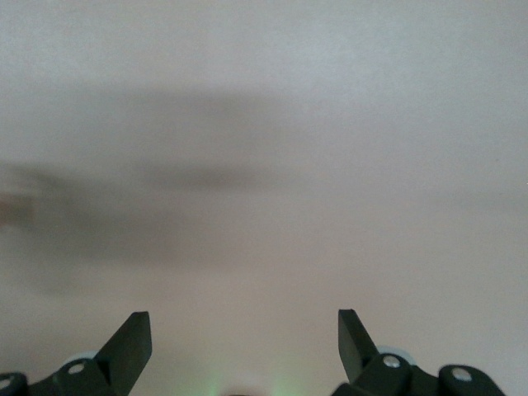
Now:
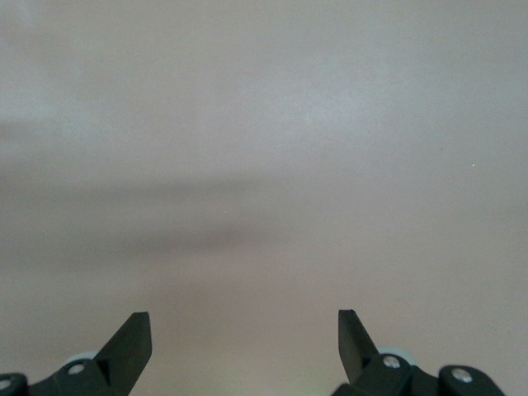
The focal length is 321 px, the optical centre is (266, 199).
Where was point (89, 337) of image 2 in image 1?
[66, 307]
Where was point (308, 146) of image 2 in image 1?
[339, 134]
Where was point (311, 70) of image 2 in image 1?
[361, 38]
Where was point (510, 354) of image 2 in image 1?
[507, 376]
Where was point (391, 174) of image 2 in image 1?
[430, 181]
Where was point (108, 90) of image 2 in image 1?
[95, 26]
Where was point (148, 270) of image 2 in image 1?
[135, 248]
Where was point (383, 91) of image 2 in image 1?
[446, 78]
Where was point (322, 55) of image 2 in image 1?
[379, 19]
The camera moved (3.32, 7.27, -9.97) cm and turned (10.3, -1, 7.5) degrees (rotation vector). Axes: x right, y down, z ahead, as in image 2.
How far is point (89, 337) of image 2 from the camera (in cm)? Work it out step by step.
In image 1: (66, 307)
Lens distortion: small
Corrected for the turn = (66, 307) rotated by (-10.3, 1, -7.5) degrees = (77, 402)
Shift in y = 402 - 337 = 65 px
Pixels from centre = 402 - 199 = 203 px
Depth = (focal length * move down - pixels from centre * move ahead) / shift = (321 * 7.27 - 203 * (-9.97)) / 65 = (2333.67 - (-2023.91)) / 65 = 4357.58 / 65 = 67.0 cm
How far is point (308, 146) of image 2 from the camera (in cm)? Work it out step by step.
In image 1: (339, 134)
Lens distortion: small
Corrected for the turn = (339, 134) rotated by (-10.3, 1, -7.5) degrees = (338, 183)
Shift in y = 183 - 146 = 37 px
Pixels from centre = 183 - 199 = -16 px
Depth = (focal length * move down - pixels from centre * move ahead) / shift = (321 * 7.27 - (-16) * (-9.97)) / 37 = (2333.67 - 159.52) / 37 = 2174.15 / 37 = 58.8 cm
